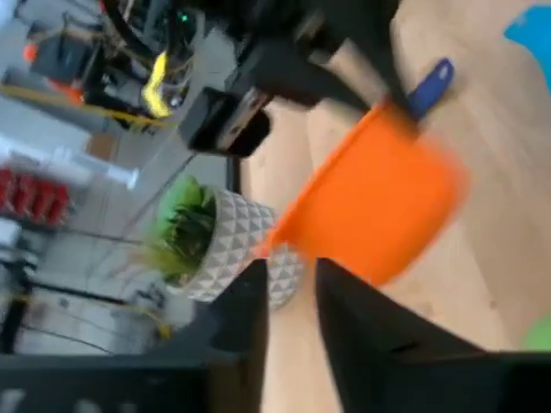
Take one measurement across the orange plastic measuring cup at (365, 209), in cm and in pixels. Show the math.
Physical span ≈ 5.6 cm
Edge pixels: (318, 169), (419, 254)
Apparent span = sqrt((419 - 318)^2 + (254 - 169)^2) = 132 px
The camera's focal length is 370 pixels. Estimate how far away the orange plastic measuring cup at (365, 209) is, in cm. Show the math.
Depth = focal length * physical span / apparent span = 370 * 5.6 / 132 = 15.7 cm
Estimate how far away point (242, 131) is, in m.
0.227
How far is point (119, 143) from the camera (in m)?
5.638
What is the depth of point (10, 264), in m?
2.547
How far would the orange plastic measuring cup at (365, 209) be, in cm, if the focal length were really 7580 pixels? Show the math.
Depth = focal length * physical span / apparent span = 7580 * 5.6 / 132 = 321.6 cm
